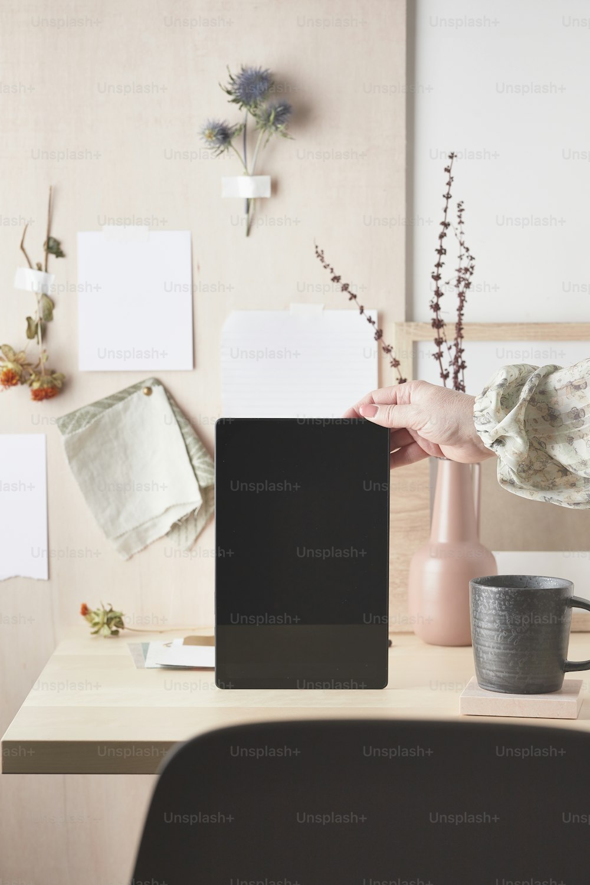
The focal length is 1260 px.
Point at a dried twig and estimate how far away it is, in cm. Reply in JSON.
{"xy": [437, 281], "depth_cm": 137.5}
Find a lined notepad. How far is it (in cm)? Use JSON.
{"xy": [295, 361], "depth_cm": 140.6}
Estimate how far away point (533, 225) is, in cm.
141.3
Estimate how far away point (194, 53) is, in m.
1.393
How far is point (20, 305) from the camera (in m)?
1.415
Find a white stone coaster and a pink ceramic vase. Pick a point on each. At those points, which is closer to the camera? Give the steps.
White stone coaster: at (522, 702), depth ≈ 106.1 cm
Pink ceramic vase: at (448, 559), depth ≈ 126.9 cm
Comparison: 106.1 < 126.9
Closer to the camera: white stone coaster
